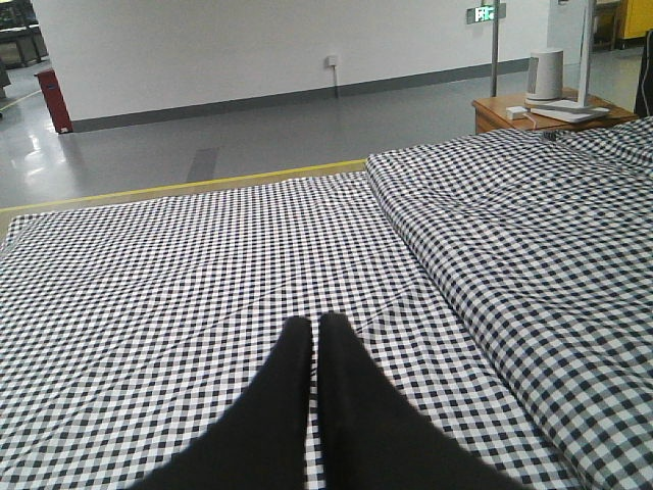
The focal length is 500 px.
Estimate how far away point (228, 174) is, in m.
3.209
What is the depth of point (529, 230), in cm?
90.9
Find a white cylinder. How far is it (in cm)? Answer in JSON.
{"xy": [545, 63], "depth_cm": 184.1}
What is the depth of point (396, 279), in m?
0.958
